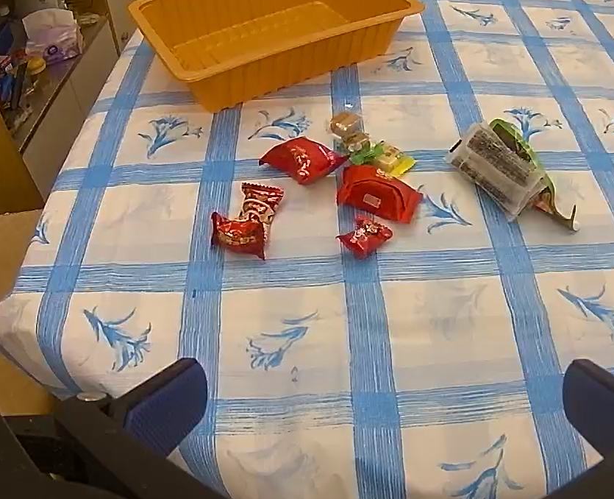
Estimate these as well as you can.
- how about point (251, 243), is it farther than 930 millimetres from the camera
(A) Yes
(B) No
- B
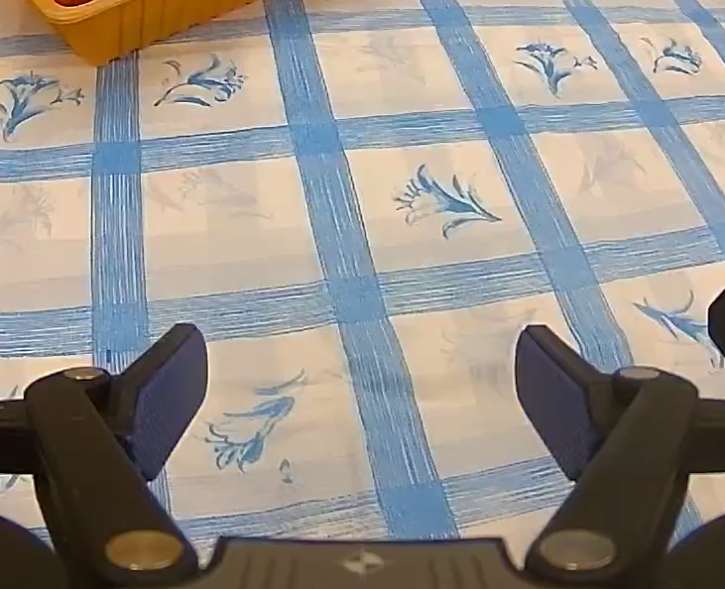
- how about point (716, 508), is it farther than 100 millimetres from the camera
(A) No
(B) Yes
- B
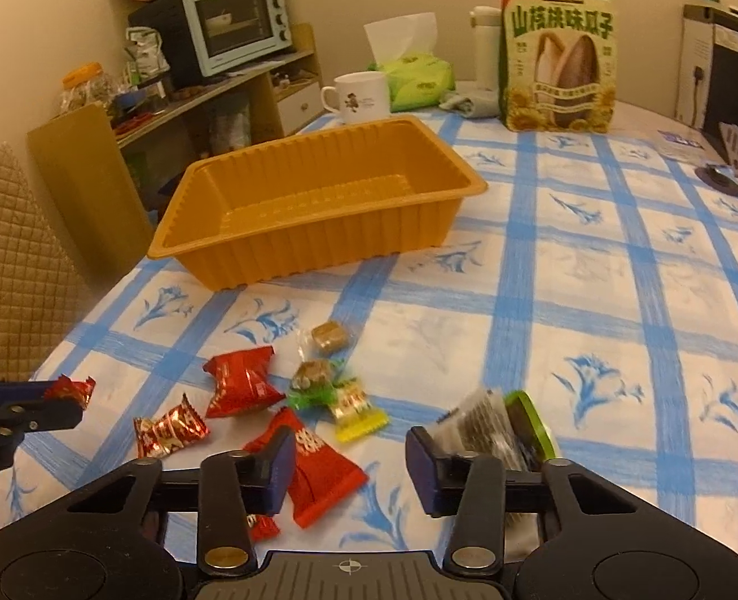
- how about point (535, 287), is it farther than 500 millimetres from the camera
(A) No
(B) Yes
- A
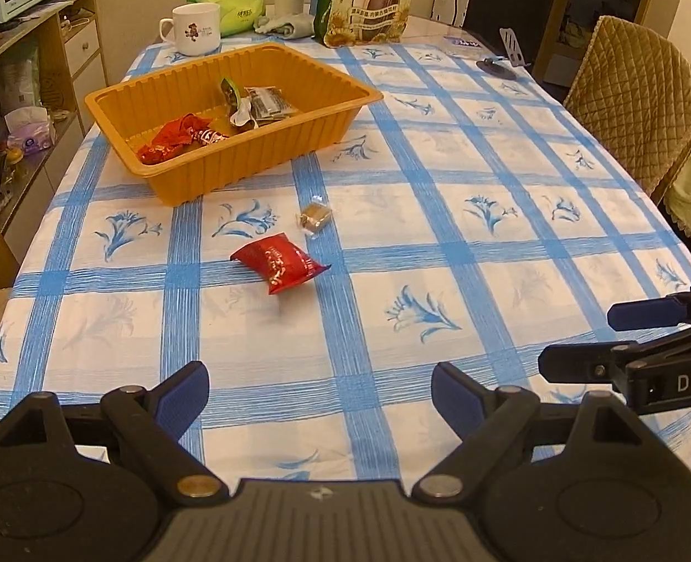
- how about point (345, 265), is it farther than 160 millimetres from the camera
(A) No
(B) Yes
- B
